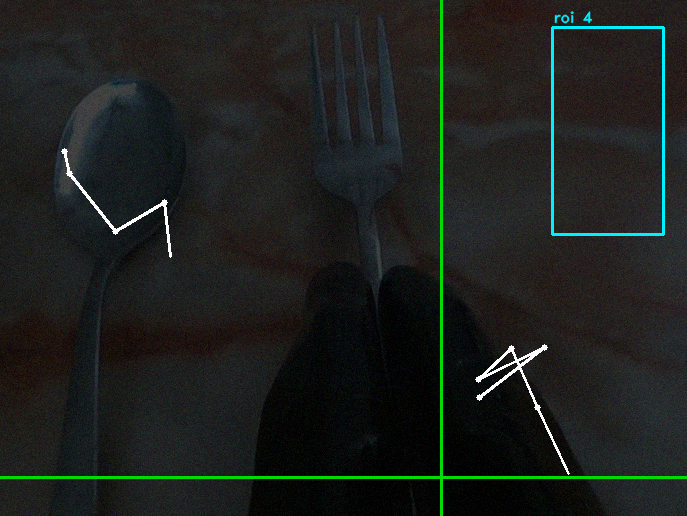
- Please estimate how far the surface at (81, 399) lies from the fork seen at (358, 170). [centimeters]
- 8.6 cm
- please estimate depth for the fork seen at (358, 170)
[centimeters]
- 13.6 cm
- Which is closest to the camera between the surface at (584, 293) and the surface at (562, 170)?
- the surface at (584, 293)
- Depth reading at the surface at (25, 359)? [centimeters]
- 11.7 cm
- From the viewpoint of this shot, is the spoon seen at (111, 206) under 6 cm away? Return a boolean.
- false
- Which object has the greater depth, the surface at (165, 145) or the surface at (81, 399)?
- the surface at (165, 145)
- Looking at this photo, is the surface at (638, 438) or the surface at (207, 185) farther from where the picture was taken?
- the surface at (207, 185)
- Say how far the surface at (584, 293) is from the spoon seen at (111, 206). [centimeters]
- 11.8 cm
